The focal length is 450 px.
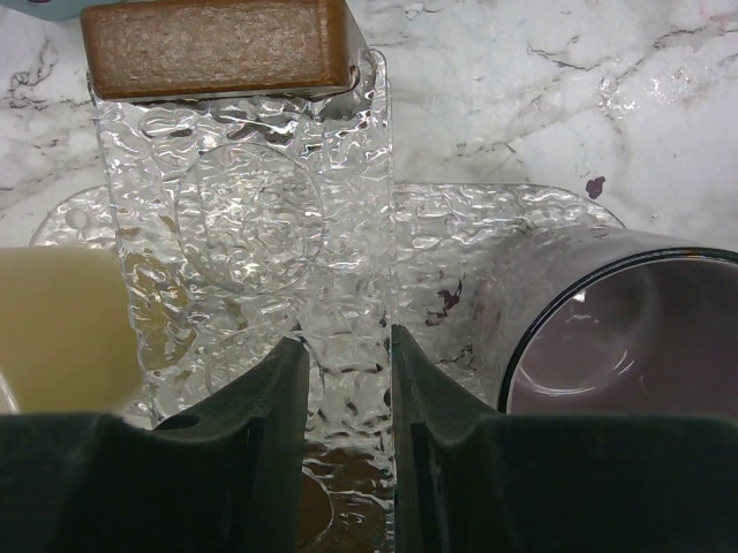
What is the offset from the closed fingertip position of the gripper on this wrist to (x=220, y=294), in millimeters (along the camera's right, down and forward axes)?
(-36, -15, -26)

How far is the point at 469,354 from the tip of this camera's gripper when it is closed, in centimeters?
8.4

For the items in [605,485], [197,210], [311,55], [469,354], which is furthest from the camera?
[469,354]

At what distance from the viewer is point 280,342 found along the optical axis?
0.127 meters

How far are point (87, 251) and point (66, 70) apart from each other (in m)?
0.083

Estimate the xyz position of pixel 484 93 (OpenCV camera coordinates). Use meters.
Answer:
(0.047, -0.078, 0.188)

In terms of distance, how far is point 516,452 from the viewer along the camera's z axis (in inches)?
1.26

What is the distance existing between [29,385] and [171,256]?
2.02 inches

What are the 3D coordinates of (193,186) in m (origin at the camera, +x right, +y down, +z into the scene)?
(-0.046, -0.024, 0.116)

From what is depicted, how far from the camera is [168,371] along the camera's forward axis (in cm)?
12.8

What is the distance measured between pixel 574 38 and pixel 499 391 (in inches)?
5.87

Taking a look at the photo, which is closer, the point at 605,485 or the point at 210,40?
the point at 605,485

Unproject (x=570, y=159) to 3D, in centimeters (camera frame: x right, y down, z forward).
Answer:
(8.4, -5.1, 19.2)

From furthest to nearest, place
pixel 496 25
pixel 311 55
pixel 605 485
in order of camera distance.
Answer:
pixel 496 25 → pixel 311 55 → pixel 605 485

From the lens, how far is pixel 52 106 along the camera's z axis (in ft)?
0.656

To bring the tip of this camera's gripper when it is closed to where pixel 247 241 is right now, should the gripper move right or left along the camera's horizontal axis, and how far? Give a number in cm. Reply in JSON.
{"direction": "left", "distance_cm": 2.7}

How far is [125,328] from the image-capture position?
0.554 feet

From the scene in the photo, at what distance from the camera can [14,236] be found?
0.704 feet

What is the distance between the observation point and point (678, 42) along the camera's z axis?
0.589 feet

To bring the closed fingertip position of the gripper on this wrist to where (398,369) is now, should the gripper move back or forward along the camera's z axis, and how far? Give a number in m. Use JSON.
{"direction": "back", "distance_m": 0.044}

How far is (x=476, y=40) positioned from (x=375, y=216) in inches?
4.53

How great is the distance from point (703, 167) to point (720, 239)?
3.2 centimetres

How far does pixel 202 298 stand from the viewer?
123mm

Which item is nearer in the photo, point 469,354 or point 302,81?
point 302,81

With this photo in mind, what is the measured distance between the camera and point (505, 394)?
4.73 inches

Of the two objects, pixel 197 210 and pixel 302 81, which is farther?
pixel 197 210

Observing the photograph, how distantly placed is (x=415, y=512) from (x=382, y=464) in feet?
0.256
